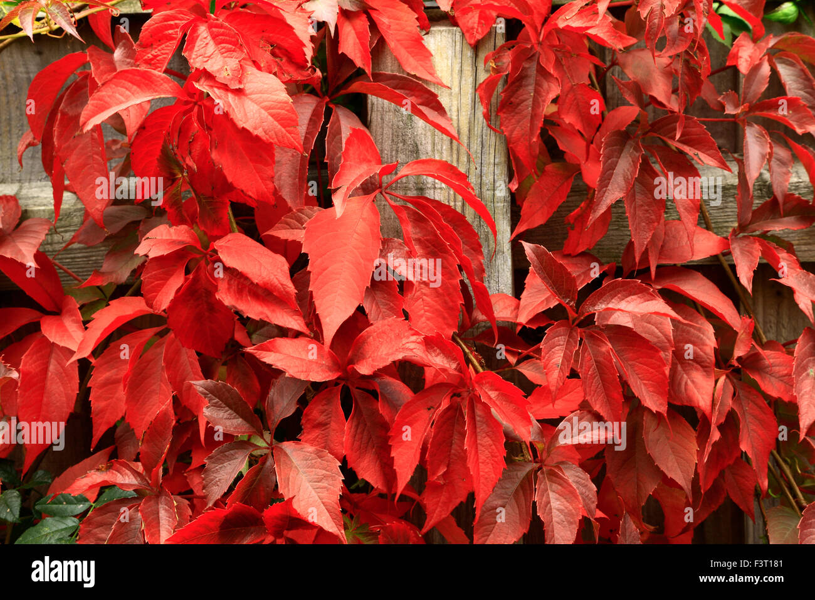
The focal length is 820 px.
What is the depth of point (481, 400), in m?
0.541
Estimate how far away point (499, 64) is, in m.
0.628
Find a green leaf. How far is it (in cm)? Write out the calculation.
Pixel: (51, 531)
Endpoints: (15, 542), (78, 524)
Size in pixels = √((78 − 15)² + (542 − 524)²) = 66 px
Actual size ≈ 5.1 cm
Depth = focal length × actual size / size in pixels = 820 × 5.1 / 66 = 63.4 cm
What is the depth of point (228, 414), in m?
0.555
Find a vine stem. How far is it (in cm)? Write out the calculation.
Pixel: (480, 371)
Endpoints: (454, 331), (530, 460)
Size in pixels = √((530 − 454)² + (460 − 331)²) = 150 px
Actual size ≈ 10.9 cm
Depth = focal length × actual size / size in pixels = 820 × 10.9 / 150 = 59.6 cm
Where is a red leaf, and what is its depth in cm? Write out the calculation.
Pixel: (341, 260)
Endpoints: (306, 378), (353, 198)
Size in pixels = √((353 − 306)² + (378 − 198)²) = 186 px
Actual size ≈ 11.5 cm
Depth = focal length × actual size / size in pixels = 820 × 11.5 / 186 = 50.7 cm
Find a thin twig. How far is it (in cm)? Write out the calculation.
Pixel: (789, 477)
Endpoints: (773, 448), (805, 507)
Size in pixels = √((805 − 773)² + (507 − 448)²) = 67 px
Actual size ≈ 5.4 cm
Depth = focal length × actual size / size in pixels = 820 × 5.4 / 67 = 66.1 cm
